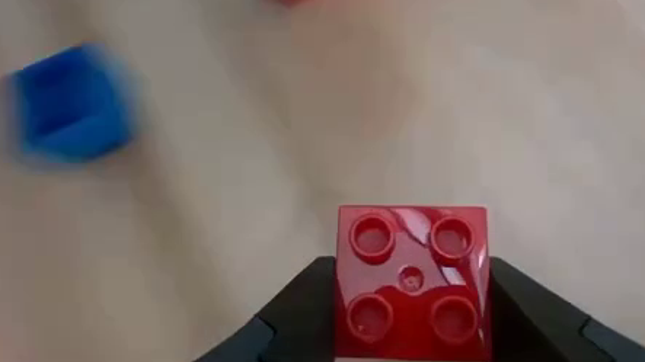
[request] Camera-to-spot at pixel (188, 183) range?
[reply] 0.173m
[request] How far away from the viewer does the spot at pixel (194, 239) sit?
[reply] 0.167m
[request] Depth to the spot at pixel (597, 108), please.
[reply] 0.142m
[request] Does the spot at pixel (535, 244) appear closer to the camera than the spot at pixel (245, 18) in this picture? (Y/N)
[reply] Y
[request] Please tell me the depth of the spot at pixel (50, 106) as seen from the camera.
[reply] 0.171m
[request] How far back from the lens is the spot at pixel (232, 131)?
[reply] 0.174m
